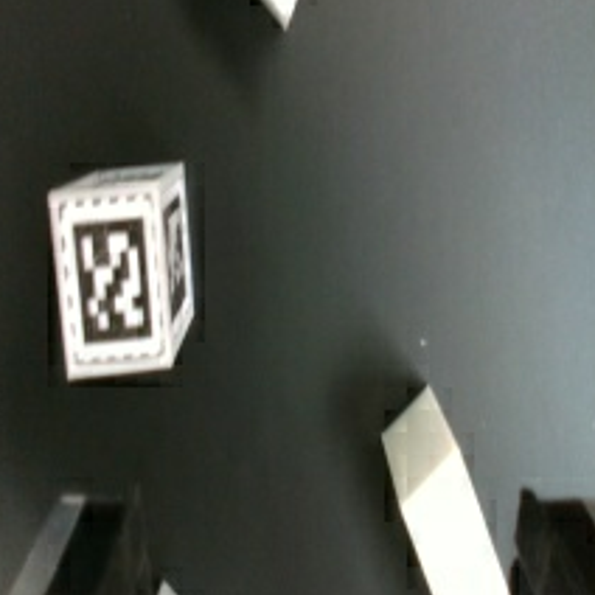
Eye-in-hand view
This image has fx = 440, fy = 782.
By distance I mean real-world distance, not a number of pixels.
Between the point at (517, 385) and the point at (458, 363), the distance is 2.3 cm.
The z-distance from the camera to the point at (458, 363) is 16.3 cm.
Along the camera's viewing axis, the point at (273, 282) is 15.8 cm out.
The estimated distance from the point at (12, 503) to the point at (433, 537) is 15.3 cm.
